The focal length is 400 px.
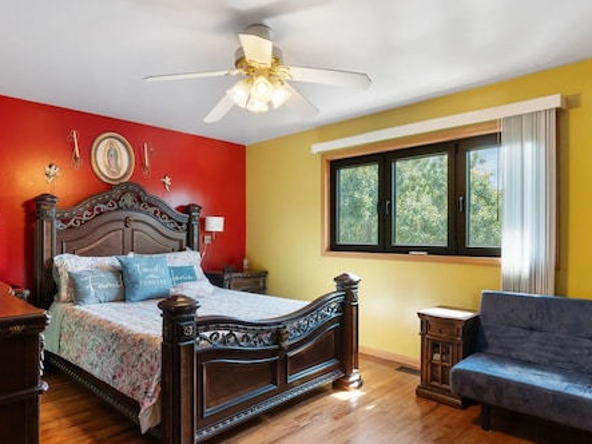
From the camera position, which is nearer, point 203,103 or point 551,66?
point 551,66

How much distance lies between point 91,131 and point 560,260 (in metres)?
4.29

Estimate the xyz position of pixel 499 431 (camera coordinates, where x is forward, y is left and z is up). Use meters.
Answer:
(2.55, -1.31, -1.36)

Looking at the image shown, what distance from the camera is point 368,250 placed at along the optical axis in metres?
4.20

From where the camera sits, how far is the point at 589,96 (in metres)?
2.92

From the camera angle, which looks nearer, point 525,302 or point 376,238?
point 525,302

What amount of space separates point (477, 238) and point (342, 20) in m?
2.17

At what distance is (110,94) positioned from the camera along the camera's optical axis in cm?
342

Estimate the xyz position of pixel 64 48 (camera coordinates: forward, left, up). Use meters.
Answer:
(2.58, 1.51, 1.12)

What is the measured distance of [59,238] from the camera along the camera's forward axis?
359 centimetres

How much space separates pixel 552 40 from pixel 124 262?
3.60 m

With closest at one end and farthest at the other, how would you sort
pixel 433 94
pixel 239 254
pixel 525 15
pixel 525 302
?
1. pixel 525 15
2. pixel 525 302
3. pixel 433 94
4. pixel 239 254

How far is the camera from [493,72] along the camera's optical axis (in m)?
3.13

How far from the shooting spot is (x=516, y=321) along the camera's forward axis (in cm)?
287

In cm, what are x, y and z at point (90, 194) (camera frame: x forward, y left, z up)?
(394, 208, 27)

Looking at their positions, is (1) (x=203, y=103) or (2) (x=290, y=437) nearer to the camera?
(2) (x=290, y=437)

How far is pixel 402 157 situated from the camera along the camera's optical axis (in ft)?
13.0

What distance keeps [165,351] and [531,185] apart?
282 centimetres

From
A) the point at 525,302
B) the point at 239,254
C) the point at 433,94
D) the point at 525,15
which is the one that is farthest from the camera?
the point at 239,254

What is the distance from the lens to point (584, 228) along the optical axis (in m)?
2.91

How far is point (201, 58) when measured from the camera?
275 centimetres

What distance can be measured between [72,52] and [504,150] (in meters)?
3.22

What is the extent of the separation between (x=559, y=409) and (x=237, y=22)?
2847 mm
